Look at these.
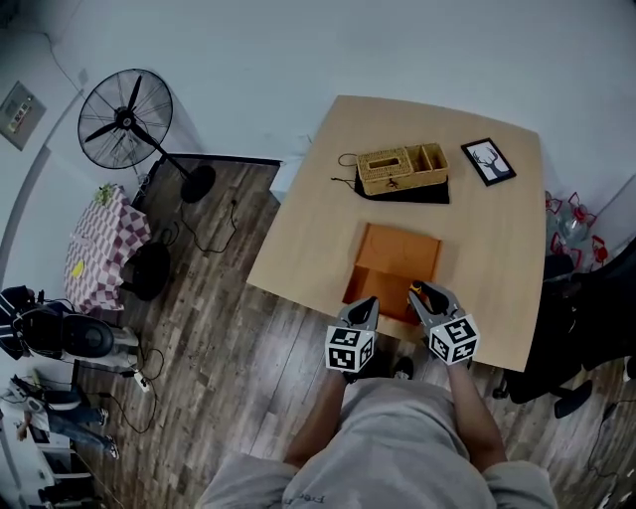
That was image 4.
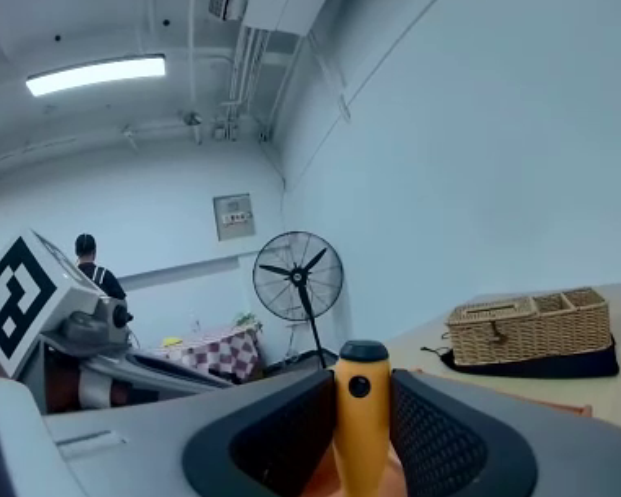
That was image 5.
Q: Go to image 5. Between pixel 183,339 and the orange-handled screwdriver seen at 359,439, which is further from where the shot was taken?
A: pixel 183,339
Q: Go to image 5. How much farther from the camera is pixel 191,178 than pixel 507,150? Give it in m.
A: approx. 2.32 meters
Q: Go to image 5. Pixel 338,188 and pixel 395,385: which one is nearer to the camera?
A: pixel 395,385
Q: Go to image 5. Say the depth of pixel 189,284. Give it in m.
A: approx. 2.82 meters
